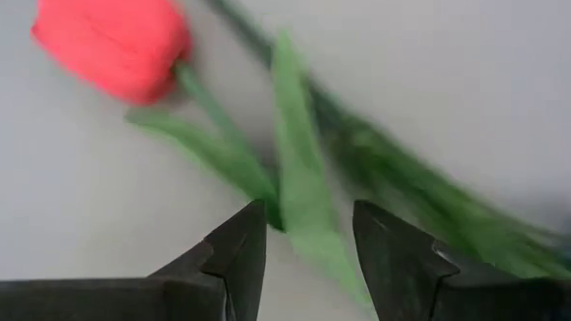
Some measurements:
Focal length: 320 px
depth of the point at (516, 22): 12.6 centimetres.
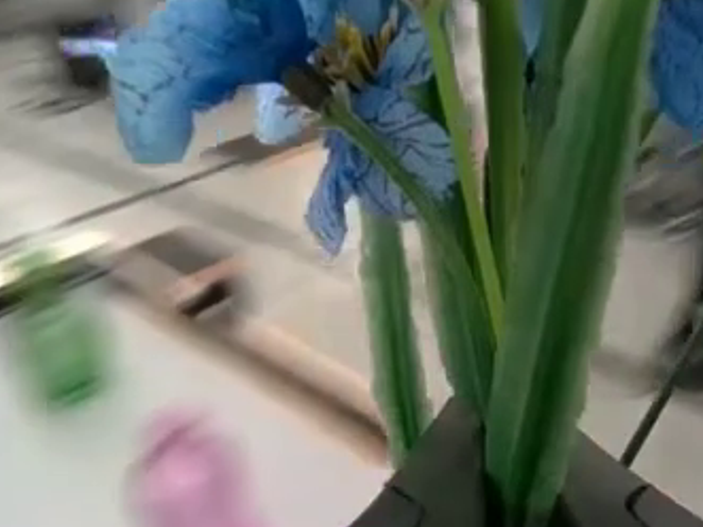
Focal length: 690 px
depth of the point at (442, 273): 10.3 centimetres.
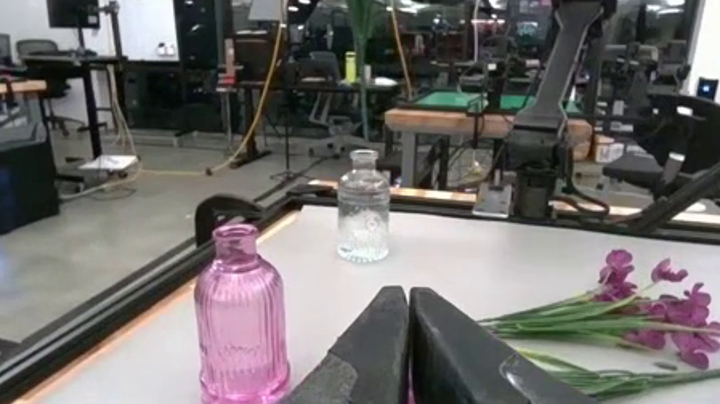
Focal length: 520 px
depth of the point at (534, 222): 73.4 centimetres.
